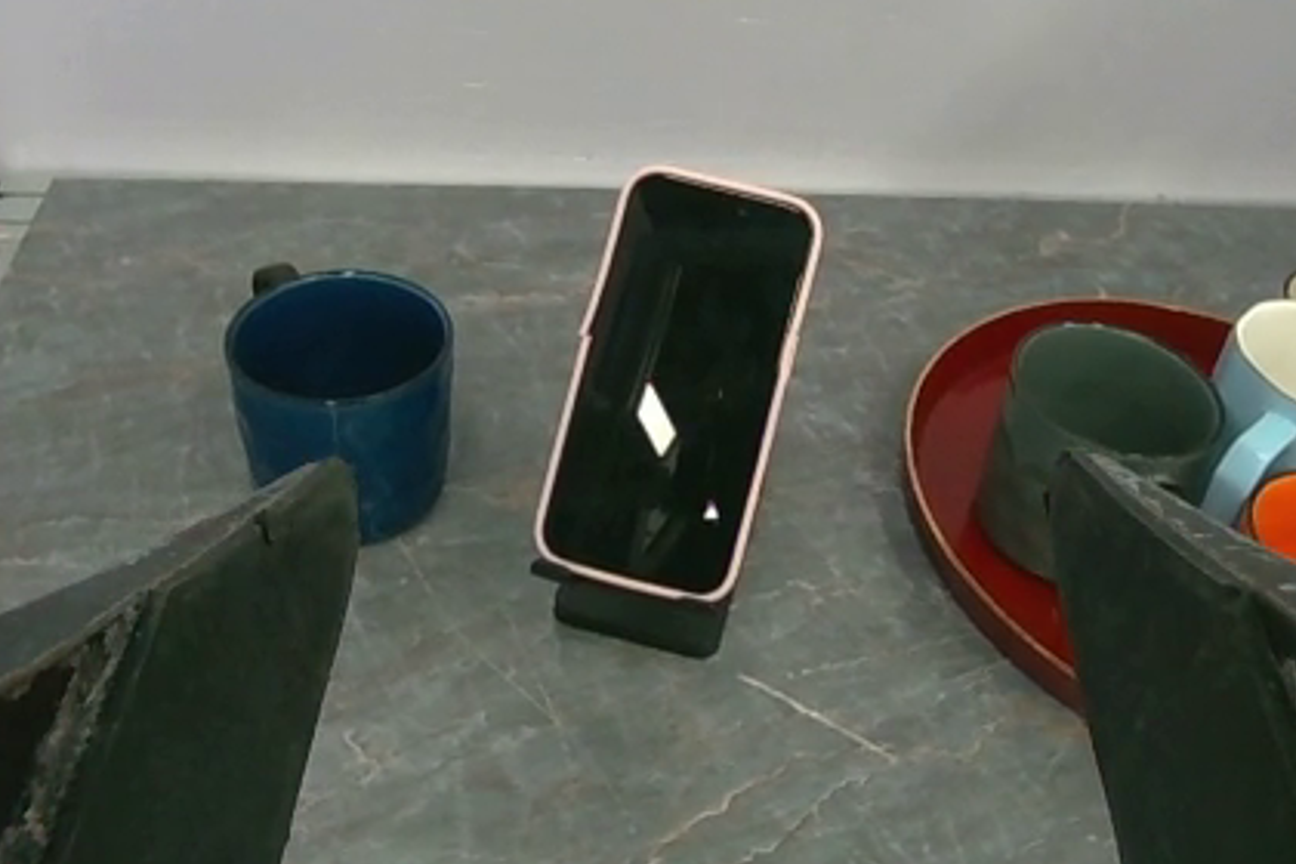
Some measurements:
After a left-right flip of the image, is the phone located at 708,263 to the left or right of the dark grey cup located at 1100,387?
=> Right
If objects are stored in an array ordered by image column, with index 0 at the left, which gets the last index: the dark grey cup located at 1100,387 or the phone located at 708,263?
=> The dark grey cup
